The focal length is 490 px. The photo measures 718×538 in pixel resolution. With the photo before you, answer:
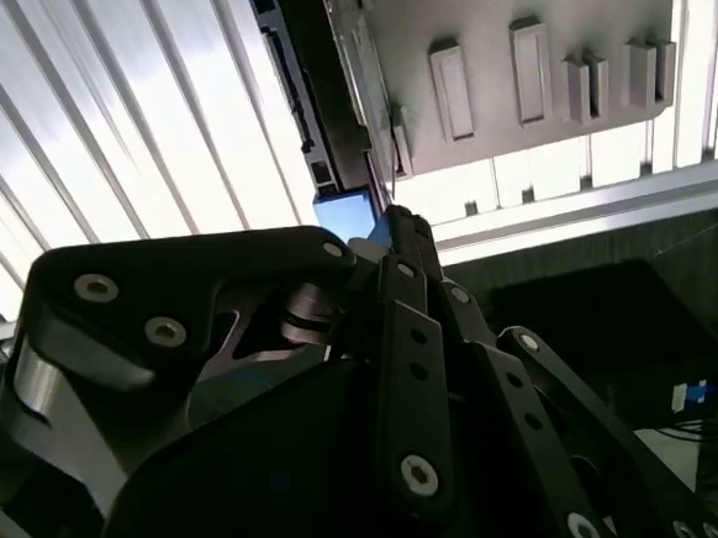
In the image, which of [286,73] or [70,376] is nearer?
[70,376]

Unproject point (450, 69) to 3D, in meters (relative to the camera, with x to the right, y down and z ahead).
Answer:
(0.053, -0.115, 0.281)

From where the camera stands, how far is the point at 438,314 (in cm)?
12.0

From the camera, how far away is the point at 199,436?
0.065 meters

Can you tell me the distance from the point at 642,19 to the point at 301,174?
0.734ft

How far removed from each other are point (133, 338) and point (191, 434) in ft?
0.055

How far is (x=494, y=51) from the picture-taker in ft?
0.926

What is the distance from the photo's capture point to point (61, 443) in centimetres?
7.7

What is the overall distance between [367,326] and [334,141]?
0.083m

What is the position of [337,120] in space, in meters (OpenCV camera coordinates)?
(-0.007, -0.049, 0.163)

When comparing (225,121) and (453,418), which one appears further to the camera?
(225,121)

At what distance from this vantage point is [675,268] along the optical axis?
126.0 centimetres

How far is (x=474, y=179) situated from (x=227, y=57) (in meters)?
0.177

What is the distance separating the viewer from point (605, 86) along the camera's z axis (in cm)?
27.0

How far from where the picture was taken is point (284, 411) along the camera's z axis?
74 mm

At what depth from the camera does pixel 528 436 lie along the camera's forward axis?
0.258 feet

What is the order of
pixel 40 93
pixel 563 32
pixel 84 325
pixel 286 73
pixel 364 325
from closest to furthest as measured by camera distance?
pixel 84 325, pixel 364 325, pixel 286 73, pixel 563 32, pixel 40 93

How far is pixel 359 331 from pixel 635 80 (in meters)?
0.263

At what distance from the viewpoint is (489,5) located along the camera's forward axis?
10.66 inches

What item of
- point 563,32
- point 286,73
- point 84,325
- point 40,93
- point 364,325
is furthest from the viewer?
point 40,93

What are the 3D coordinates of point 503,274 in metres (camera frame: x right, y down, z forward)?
(0.391, 0.015, 1.307)

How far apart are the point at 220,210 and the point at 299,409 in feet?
0.986

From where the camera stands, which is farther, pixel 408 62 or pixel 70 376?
pixel 408 62
